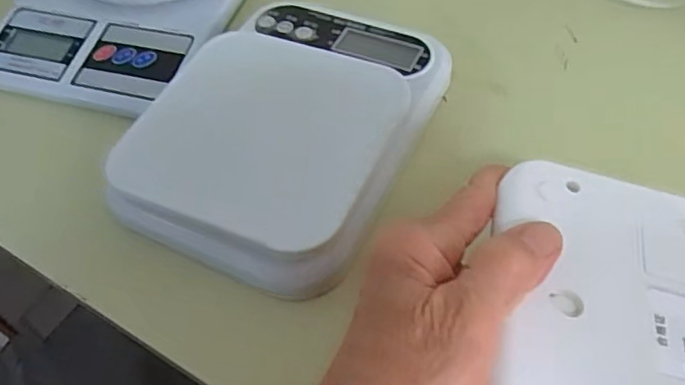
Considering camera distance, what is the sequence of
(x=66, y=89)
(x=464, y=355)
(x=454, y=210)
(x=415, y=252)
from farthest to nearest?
1. (x=66, y=89)
2. (x=454, y=210)
3. (x=415, y=252)
4. (x=464, y=355)

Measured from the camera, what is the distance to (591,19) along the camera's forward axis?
40.6 centimetres

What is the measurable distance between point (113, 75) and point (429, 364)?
11.59 inches

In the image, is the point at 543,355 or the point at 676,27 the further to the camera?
the point at 676,27

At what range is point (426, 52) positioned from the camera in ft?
1.21

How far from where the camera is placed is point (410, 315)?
0.675 ft

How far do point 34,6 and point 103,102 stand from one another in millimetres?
104

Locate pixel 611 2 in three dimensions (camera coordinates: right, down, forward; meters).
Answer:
(0.185, -0.131, 0.413)

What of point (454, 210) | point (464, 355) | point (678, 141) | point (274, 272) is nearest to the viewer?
point (464, 355)

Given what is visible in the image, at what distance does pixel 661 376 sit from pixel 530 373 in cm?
5.1

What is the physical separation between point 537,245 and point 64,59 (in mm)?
329

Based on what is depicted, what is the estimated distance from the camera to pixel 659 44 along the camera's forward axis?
391 mm

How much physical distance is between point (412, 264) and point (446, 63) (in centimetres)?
19.0

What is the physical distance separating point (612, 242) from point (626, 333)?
0.04 m

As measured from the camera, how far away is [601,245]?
24.7cm

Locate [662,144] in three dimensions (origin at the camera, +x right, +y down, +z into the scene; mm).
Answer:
(182, -28, 345)

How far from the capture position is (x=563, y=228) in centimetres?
25.0

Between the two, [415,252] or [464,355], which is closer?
[464,355]

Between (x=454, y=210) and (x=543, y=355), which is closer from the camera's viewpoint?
(x=543, y=355)

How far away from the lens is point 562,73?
15.02 inches

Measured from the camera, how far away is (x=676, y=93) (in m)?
0.37

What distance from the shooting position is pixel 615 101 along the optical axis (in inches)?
14.47

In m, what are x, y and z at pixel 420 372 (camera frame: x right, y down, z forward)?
(0.025, 0.058, 0.196)
